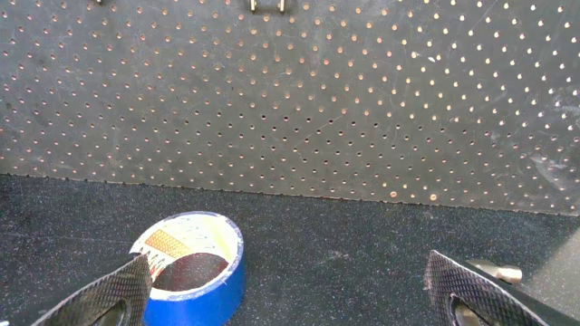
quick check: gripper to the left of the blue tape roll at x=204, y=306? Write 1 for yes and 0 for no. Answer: 0
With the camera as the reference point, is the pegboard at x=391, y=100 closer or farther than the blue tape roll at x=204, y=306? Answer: farther
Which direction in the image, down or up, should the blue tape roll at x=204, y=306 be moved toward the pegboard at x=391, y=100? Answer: up
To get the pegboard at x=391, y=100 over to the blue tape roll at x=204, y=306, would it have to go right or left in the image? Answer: left
